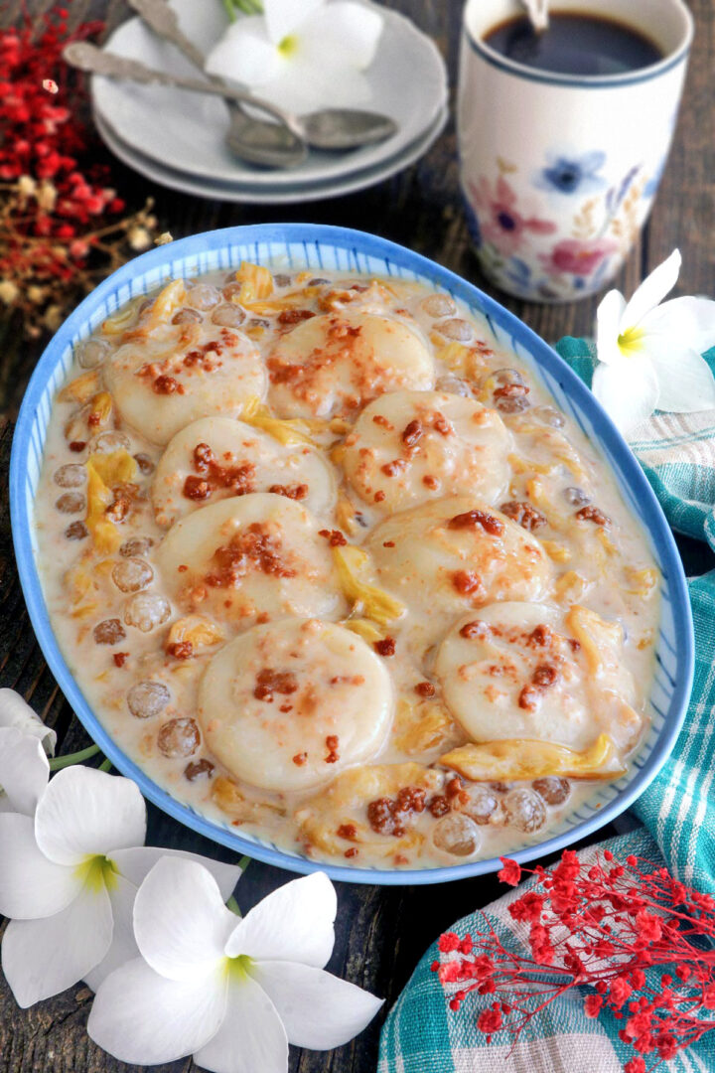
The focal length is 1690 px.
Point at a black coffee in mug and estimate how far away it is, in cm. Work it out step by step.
Position in the image: (574, 45)
Endpoints: (484, 39), (661, 52)
Span in pixels = √((661 − 484)² + (52 − 39)²) = 177 px
True span ≈ 7.6 cm
Distance = focal length × true span / span in pixels = 1690 × 7.6 / 177 = 72.6 cm
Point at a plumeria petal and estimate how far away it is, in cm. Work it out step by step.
Position in the image: (156, 1014)
Endpoints: (89, 1020), (224, 1005)
Span in pixels = √((224 − 89)² + (1020 − 1005)²) = 136 px
True span ≈ 3.8 cm
Distance = focal length × true span / span in pixels = 1690 × 3.8 / 136 = 47.2 cm
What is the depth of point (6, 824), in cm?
50.0
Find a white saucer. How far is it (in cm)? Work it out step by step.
Position in the image: (265, 191)
Endpoints: (126, 165), (429, 146)
Span in pixels = √((429 − 126)² + (165 − 146)²) = 304 px
True span ≈ 13.8 cm
Distance = focal length × true span / span in pixels = 1690 × 13.8 / 304 = 76.7 cm
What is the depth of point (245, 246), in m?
0.606
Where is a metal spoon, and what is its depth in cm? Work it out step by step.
Position in the image: (198, 85)
Endpoints: (67, 45), (307, 152)
Span in pixels = √((307 − 67)² + (152 − 45)²) = 263 px
True span ≈ 12.0 cm
Distance = focal length × true span / span in pixels = 1690 × 12.0 / 263 = 77.1 cm
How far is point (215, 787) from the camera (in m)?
0.497
